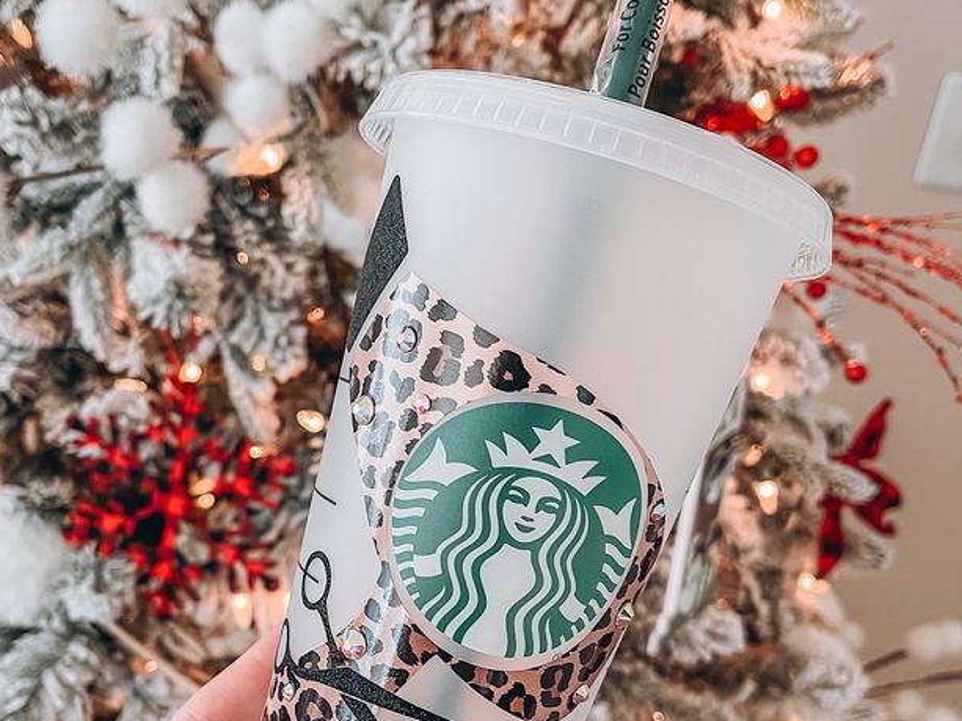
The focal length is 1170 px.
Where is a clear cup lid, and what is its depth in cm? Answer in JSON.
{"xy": [615, 142], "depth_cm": 25.0}
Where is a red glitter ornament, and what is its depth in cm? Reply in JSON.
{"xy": [174, 495], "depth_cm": 50.9}
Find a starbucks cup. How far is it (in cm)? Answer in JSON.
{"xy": [499, 467], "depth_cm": 26.2}
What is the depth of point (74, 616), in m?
0.490
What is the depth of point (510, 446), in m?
0.262
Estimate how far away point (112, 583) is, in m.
0.492
